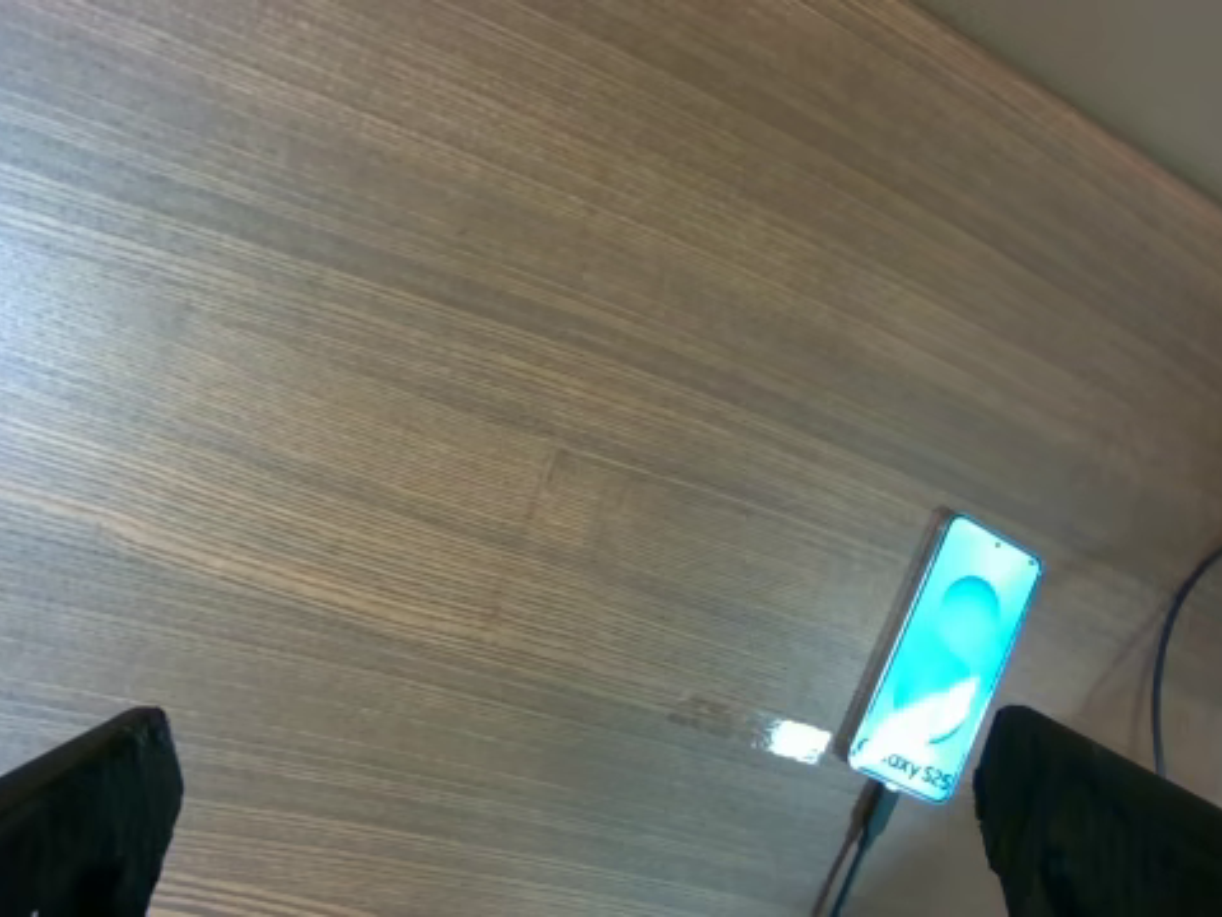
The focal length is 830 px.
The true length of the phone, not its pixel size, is 6 in.
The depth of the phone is 18 in.
